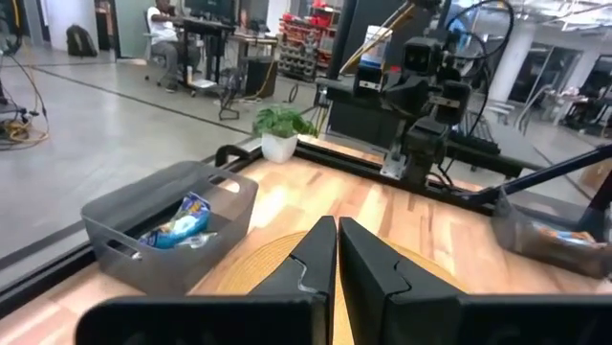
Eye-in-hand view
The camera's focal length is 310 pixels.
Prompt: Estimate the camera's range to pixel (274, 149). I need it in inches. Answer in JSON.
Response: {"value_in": 28.5}

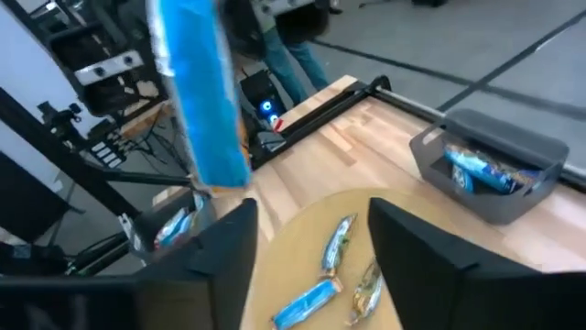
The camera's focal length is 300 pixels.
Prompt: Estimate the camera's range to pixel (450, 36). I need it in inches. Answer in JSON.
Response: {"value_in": 102.9}

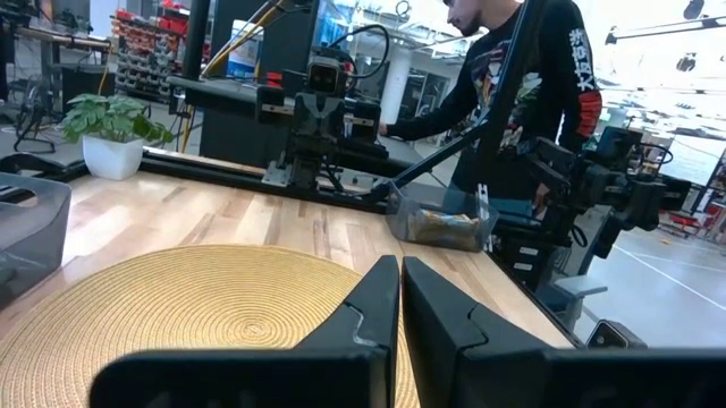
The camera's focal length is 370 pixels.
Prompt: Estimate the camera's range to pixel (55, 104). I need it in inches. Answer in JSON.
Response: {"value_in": 114.8}

